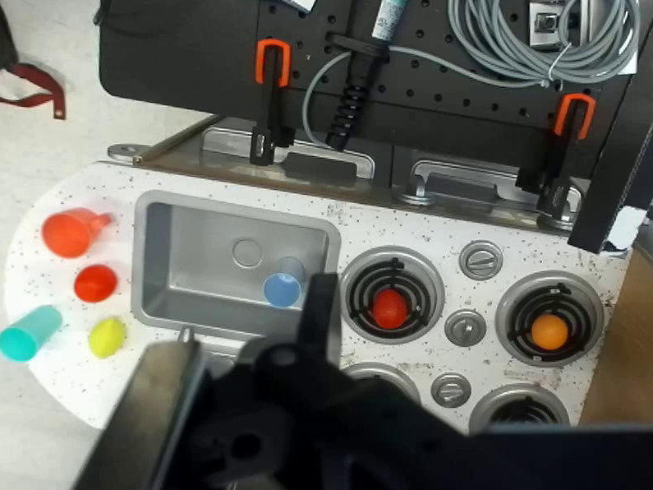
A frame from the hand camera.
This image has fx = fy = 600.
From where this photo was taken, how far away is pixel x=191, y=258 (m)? 0.841 m
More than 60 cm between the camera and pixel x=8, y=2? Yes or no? yes
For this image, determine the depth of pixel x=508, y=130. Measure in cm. 54.8 cm
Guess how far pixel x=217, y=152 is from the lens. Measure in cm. 84.4 cm
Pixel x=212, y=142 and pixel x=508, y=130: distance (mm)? 447 mm
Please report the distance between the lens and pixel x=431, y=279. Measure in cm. 73.9 cm
